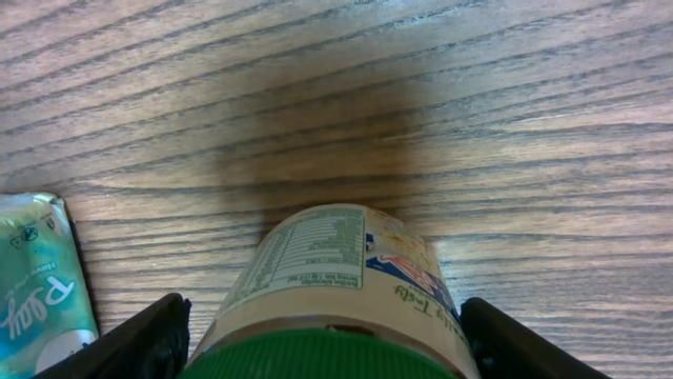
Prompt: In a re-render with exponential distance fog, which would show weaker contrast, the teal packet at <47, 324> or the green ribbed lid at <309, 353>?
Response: the teal packet

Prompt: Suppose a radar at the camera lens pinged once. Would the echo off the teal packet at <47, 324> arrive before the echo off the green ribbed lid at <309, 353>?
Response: no

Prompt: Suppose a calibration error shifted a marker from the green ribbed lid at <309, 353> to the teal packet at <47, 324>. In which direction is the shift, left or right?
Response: left

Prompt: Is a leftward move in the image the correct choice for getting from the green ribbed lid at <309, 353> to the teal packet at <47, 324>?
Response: yes

